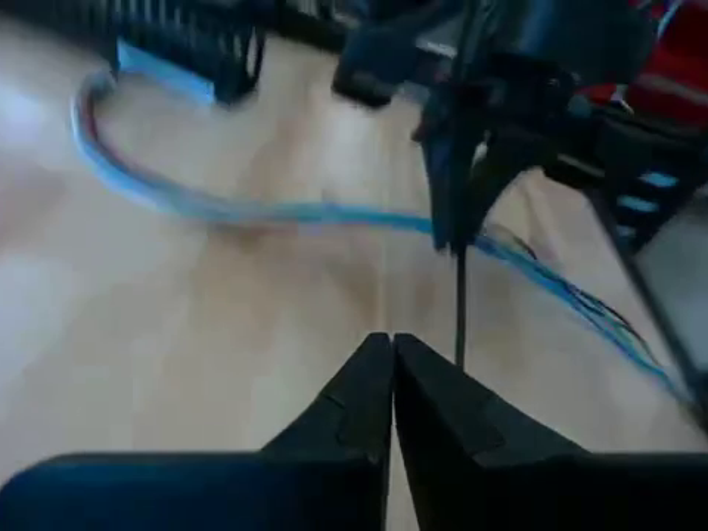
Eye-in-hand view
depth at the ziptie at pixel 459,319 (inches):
11.4
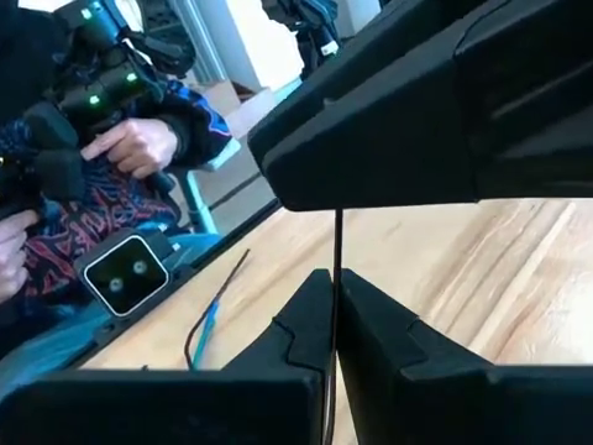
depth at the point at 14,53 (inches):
24.3
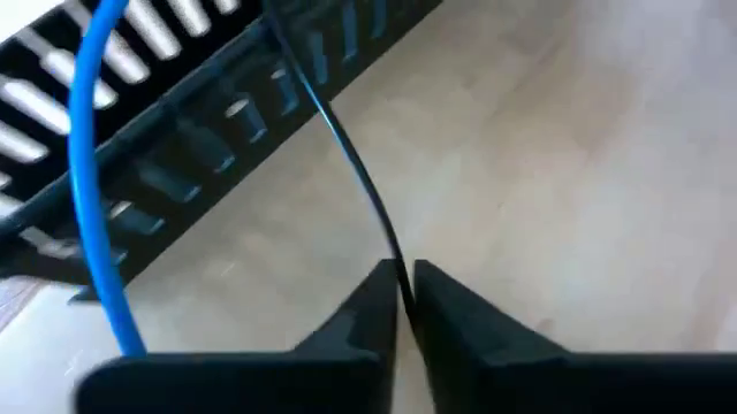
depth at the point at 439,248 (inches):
5.4
